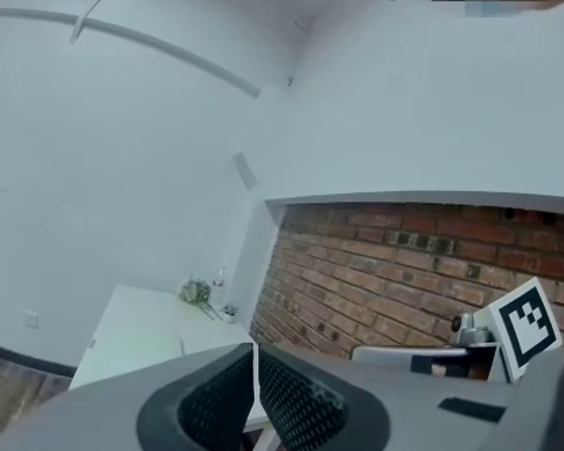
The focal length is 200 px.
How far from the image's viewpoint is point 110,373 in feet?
0.89

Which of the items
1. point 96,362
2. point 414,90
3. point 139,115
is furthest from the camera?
point 139,115

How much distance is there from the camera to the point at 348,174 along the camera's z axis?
775 millimetres

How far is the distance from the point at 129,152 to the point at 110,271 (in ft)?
2.18

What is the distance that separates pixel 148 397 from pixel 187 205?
46.88 inches

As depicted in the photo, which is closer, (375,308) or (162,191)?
(375,308)

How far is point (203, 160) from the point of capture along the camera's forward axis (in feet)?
3.79

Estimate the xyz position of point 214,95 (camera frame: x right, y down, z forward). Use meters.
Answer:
(-0.408, -0.842, 1.163)

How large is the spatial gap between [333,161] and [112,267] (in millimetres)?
1228

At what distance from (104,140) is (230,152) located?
738mm

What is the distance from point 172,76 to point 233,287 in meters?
1.35

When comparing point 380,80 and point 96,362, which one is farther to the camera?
point 380,80

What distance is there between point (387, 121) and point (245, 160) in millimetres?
767

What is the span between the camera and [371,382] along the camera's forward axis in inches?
2.37

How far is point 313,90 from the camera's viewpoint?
3.844 feet

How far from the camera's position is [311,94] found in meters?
1.16

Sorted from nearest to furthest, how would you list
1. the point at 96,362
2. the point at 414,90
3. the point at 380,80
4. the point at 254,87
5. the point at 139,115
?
the point at 96,362, the point at 414,90, the point at 380,80, the point at 139,115, the point at 254,87

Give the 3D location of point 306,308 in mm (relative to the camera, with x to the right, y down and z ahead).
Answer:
(119, 380, 903)

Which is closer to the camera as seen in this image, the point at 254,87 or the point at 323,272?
the point at 323,272

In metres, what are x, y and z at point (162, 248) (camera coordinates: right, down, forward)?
(-0.670, 0.121, 1.031)

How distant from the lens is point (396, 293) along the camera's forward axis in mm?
628

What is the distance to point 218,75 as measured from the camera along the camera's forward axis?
1166mm

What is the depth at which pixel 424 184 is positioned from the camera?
53.5cm
